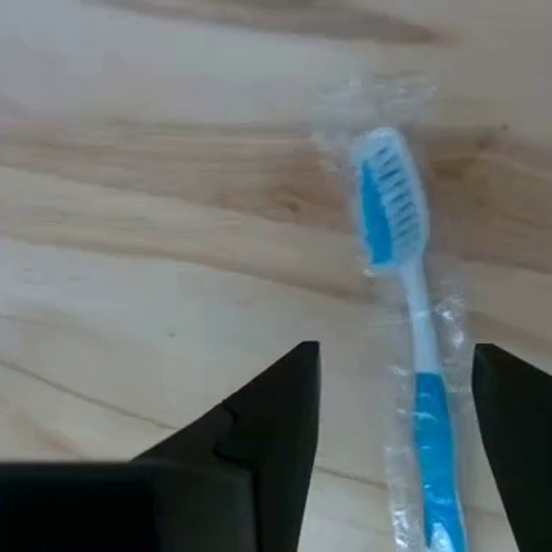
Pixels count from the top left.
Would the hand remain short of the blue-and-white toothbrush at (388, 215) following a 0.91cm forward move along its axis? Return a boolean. true
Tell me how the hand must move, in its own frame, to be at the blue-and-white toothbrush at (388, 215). 0.1cm to the left; 2.8cm up; 2.0cm forward
